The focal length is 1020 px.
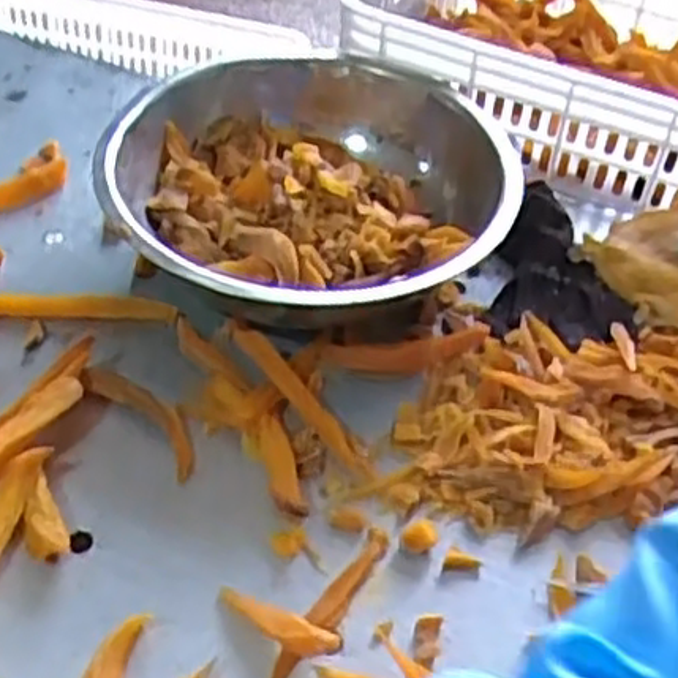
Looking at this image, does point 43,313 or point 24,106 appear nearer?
point 43,313

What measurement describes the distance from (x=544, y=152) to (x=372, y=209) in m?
0.199

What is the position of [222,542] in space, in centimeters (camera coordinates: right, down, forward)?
(-6.9, 12.0, 60.4)

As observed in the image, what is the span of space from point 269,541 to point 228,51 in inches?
36.40

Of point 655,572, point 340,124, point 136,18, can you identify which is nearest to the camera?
point 655,572

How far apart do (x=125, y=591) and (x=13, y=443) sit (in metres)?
0.109

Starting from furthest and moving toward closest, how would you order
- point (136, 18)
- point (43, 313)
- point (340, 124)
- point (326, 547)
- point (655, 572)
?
1. point (136, 18)
2. point (340, 124)
3. point (43, 313)
4. point (326, 547)
5. point (655, 572)

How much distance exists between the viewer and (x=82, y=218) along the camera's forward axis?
2.622 ft

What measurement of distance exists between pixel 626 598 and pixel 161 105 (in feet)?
1.761

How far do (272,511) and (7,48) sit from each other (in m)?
0.580

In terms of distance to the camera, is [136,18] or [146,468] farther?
[136,18]

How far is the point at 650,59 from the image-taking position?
92.5 centimetres

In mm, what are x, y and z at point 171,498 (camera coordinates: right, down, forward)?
(-102, 97, 624)

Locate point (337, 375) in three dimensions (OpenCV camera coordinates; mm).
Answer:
(-1, 25, 697)

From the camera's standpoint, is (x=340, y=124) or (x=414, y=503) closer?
(x=414, y=503)

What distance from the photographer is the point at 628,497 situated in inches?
24.59

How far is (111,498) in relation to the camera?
24.25 inches

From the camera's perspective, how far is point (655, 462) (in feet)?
2.099

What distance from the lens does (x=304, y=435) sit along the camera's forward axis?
2.112 feet

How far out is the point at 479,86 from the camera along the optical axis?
0.829 meters

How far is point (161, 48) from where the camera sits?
139.2 cm

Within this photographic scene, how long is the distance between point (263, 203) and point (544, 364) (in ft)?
0.753

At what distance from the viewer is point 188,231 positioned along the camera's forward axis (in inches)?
29.68
